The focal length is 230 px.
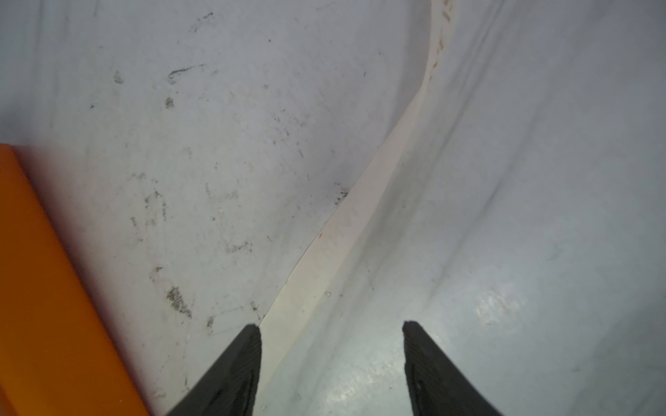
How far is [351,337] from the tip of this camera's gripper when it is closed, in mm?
61

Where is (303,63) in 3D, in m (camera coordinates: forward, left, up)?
(0.142, 0.015, 0.078)

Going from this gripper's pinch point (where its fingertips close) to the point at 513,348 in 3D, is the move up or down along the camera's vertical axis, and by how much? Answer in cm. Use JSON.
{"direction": "down", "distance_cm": 2.1}

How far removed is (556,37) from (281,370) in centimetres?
23.3

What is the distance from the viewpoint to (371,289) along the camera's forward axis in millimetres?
140

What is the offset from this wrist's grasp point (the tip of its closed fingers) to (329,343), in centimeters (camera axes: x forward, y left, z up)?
(5.6, -0.2, -3.5)

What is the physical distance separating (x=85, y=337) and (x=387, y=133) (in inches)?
10.36

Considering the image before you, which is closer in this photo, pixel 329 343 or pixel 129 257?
pixel 329 343

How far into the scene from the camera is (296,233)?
151 millimetres

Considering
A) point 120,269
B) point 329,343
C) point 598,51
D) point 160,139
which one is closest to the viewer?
point 598,51

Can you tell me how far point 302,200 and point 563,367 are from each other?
157mm

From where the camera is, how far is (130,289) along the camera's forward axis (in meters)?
0.199

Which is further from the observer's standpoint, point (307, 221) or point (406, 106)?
point (307, 221)

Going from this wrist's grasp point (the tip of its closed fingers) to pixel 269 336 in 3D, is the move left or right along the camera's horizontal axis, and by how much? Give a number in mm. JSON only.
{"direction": "left", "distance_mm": 40}

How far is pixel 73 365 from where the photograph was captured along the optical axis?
16.6 cm

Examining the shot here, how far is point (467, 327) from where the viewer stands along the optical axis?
126 mm

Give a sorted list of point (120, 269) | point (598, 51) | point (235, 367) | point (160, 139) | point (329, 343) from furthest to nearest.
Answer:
point (120, 269) → point (160, 139) → point (329, 343) → point (598, 51) → point (235, 367)

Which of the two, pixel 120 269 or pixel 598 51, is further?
pixel 120 269

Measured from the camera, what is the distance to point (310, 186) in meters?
0.146

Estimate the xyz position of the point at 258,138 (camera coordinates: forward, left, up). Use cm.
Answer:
(15.4, 4.6, 3.9)

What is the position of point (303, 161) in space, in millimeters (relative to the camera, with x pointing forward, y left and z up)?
(146, 16, 23)

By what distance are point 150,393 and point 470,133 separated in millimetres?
304

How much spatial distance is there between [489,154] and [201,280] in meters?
0.202

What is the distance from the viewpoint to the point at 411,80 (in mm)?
126

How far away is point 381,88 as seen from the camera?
13.0cm

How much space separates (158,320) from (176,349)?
1.07 inches

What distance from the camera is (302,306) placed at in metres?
0.153
